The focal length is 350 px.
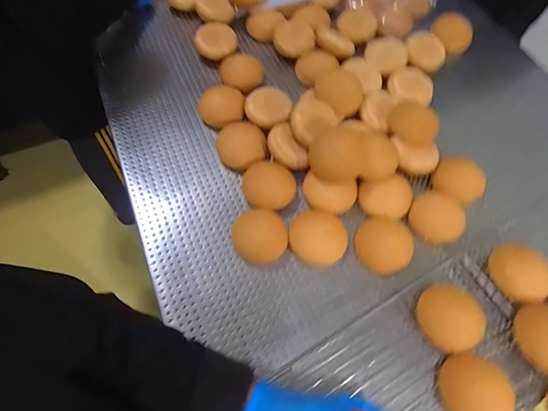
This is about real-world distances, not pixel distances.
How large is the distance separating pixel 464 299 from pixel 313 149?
0.359 m

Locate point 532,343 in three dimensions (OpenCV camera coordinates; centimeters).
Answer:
(41.4, 22.1, 56.0)

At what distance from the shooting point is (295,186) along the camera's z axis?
2.210ft

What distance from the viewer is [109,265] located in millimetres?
1655

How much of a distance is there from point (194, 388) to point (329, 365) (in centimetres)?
23.0

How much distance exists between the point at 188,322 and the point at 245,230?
179mm

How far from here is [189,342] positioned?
0.420 m

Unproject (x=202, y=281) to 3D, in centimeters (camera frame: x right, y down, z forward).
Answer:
(-12.4, 13.1, 59.7)

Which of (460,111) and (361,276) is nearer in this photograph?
(361,276)

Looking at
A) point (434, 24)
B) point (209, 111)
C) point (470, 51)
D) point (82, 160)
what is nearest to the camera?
point (209, 111)

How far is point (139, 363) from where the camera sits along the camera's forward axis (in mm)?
375

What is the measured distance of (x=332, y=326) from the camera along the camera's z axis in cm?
57.7

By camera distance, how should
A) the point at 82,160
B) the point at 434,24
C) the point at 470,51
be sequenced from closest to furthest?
the point at 434,24, the point at 470,51, the point at 82,160

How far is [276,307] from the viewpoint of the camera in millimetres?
592

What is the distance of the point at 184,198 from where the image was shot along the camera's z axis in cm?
67.3

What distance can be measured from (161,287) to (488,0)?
1126 millimetres

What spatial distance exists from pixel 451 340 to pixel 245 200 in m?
0.425

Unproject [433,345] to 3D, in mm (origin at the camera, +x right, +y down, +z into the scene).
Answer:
(254, 223, 558)

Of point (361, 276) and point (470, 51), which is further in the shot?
point (470, 51)

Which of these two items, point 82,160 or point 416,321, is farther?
point 82,160

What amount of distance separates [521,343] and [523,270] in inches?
4.65

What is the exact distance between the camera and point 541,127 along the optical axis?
1098 mm

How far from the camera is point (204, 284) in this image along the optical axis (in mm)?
595
